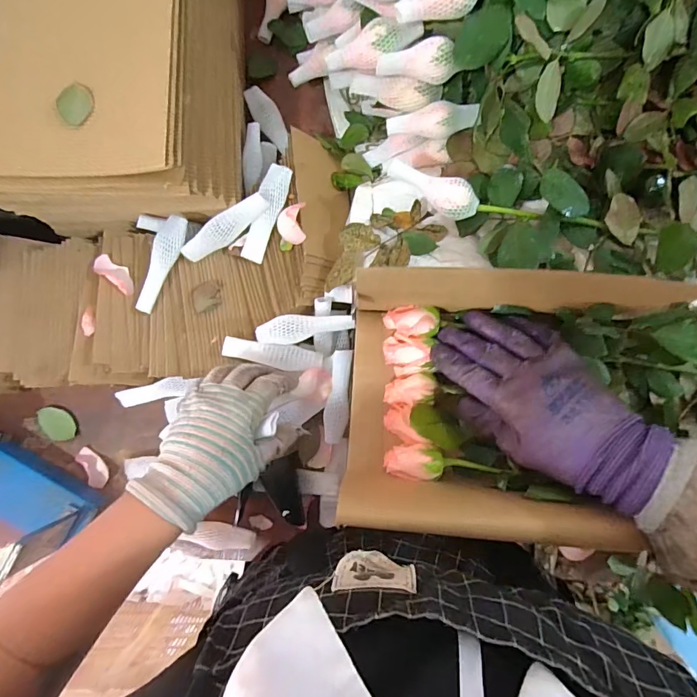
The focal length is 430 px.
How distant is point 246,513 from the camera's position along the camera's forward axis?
46.9cm

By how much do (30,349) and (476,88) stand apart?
0.507m

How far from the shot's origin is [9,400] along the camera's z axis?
0.485m

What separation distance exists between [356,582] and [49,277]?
42.4cm

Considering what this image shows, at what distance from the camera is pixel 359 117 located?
48.2cm

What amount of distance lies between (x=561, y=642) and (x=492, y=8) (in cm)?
45.1

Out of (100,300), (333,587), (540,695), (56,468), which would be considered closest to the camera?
(540,695)

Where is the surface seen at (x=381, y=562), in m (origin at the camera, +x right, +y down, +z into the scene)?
(0.019, 0.123, 0.246)

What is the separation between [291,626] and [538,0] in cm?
47.6

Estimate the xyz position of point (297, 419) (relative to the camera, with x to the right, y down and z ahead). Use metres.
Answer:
(-0.052, 0.073, 0.444)

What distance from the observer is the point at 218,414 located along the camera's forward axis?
334 millimetres

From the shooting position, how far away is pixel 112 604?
0.971 feet

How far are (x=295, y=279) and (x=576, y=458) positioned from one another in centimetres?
28.7

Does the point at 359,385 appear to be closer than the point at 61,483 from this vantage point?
Yes

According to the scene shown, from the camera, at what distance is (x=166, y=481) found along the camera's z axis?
307 millimetres

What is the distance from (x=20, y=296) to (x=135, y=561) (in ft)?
1.007

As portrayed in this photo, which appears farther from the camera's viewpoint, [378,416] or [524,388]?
[378,416]

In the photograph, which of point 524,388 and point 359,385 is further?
point 359,385

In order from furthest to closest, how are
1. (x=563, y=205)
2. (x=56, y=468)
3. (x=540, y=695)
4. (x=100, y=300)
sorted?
(x=56, y=468) > (x=100, y=300) > (x=563, y=205) > (x=540, y=695)

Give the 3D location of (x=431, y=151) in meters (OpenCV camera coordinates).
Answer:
(0.087, -0.206, 0.448)

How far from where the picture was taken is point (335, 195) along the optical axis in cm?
46.9

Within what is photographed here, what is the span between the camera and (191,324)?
1.427ft

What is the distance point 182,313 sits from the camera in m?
0.438
